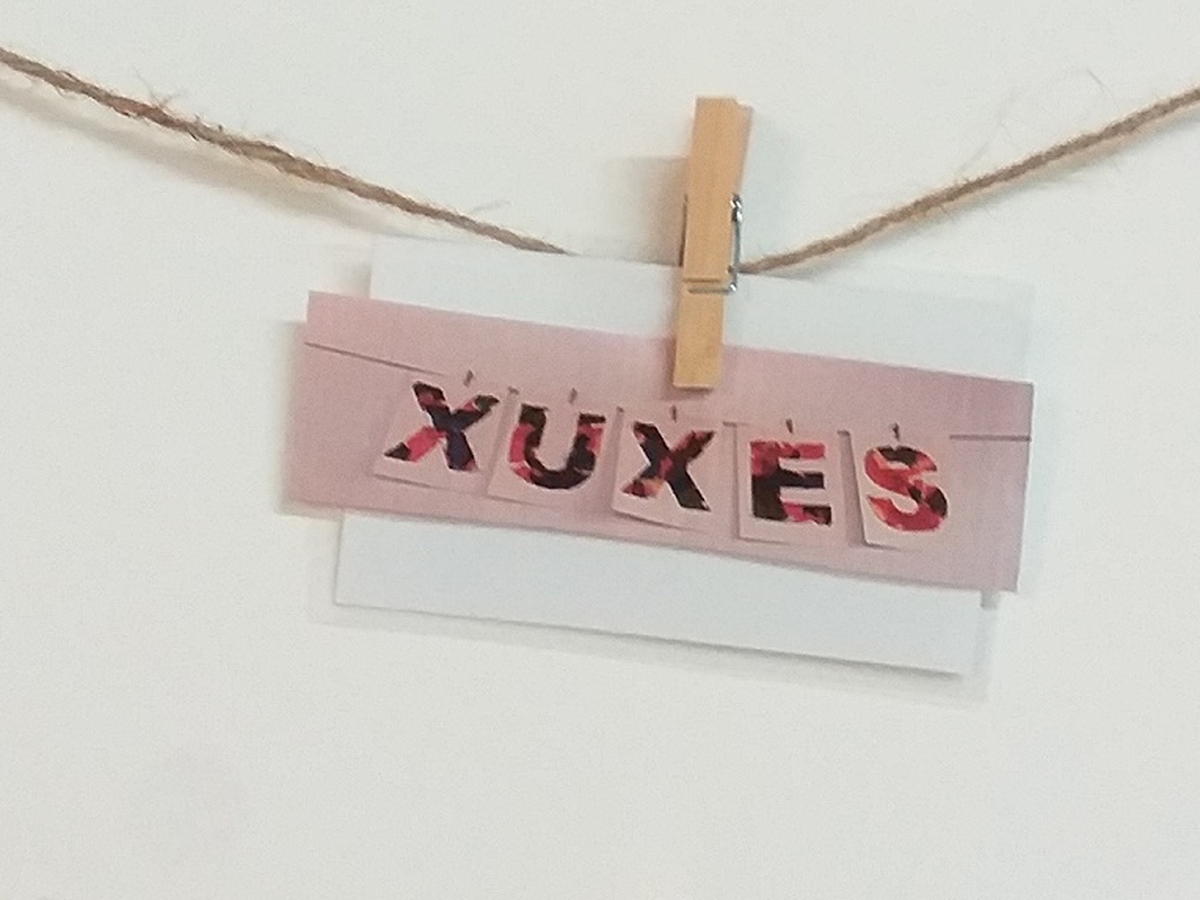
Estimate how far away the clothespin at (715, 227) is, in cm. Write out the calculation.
Endpoints: (725, 97), (689, 393)
Actual span ≈ 7.0 cm
Apparent span = √((725 - 689)² + (393 - 97)²) = 298 px
Focal length ≈ 2840 px
Distance = focal length × actual span / apparent span = 2840 × 7.0 / 298 = 66.7 cm
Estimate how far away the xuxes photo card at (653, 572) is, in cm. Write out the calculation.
Endpoints: (368, 284), (1027, 360)
Actual span ≈ 15.5 cm
Apparent span = √((1027 - 368)² + (360 - 284)²) = 663 px
Distance = focal length × actual span / apparent span = 2840 × 15.5 / 663 = 66.4 cm
